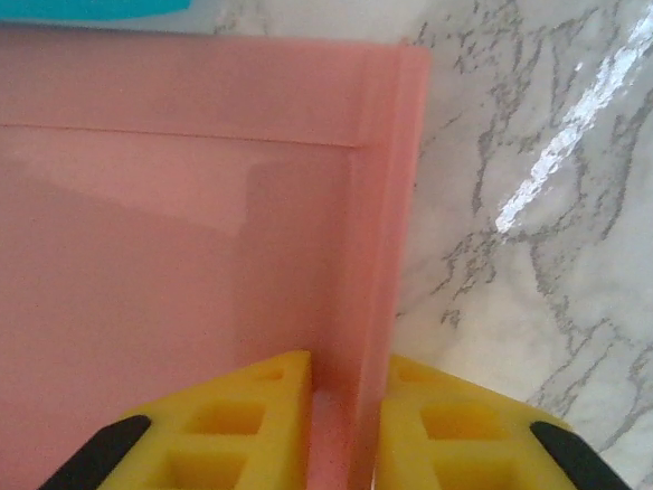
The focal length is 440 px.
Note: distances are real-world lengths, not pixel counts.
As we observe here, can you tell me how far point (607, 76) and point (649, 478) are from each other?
0.090 metres

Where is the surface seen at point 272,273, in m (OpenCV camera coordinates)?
(-0.011, 0.006, 0.086)

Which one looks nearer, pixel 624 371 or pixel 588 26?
pixel 588 26

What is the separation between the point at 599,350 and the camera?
0.280 ft

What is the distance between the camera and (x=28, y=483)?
0.372 feet

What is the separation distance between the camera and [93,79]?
74 millimetres

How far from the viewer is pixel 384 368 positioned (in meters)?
0.074

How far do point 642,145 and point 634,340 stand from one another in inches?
1.53

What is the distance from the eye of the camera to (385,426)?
0.068 m

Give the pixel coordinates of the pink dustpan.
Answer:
(160, 252)

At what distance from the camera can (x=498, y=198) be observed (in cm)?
7.5

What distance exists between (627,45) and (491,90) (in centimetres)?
2.1

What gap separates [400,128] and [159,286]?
56 mm

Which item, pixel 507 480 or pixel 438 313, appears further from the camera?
pixel 438 313

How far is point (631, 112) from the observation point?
6.8 cm

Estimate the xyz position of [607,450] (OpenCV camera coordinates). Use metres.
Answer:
(0.063, 0.046, 0.096)

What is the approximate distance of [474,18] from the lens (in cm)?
6.5
